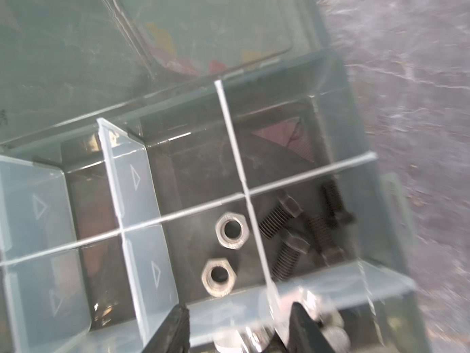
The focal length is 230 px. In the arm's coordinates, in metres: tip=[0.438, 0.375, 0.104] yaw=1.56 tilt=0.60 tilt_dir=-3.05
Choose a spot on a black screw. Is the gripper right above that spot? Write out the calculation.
Black screw: at (295, 247)
Spot straight below the gripper: (243, 275)
Offset right in the picture ~ 0.036 m
Offset up in the picture ~ 0.022 m
Picture right, in the arm's axes = (cos(yaw), sin(yaw)) = (cos(1.56), sin(1.56)) = (0.011, 1.000)
Picture up, in the arm's axes = (-sin(yaw), cos(yaw)) = (-1.000, 0.011)
Move = offset right * picture right + offset up * picture up = 0.036 * (0.011, 1.000) + 0.022 * (-1.000, 0.011) = (-0.022, 0.036) m
Target = tip + move = (0.438, 0.375) + (-0.022, 0.036) = (0.416, 0.411) m
Length of the move = sqrt((-0.022)**2 + 0.036**2) = 0.042 m
Lined up (within 0.02 m)? 0.042 >= 0.02, so no
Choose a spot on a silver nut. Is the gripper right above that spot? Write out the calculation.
Silver nut: at (220, 289)
Spot straight below the gripper: (243, 275)
Offset right in the picture ~ -0.016 m
Offset up in the picture ~ -0.008 m
Picture right, in the arm's axes = (cos(yaw), sin(yaw)) = (cos(1.56), sin(1.56)) = (0.011, 1.000)
Picture up, in the arm's axes = (-sin(yaw), cos(yaw)) = (-1.000, 0.011)
Move = offset right * picture right + offset up * picture up = -0.016 * (0.011, 1.000) + (-0.008) * (-1.000, 0.011) = (0.008, -0.016) m
Target = tip + move = (0.438, 0.375) + (0.008, -0.016) = (0.446, 0.359) m
Length of the move = sqrt(0.008**2 + (-0.016)**2) = 0.018 m
Lined up (within 0.02 m)? 0.018 < 0.02, so yes
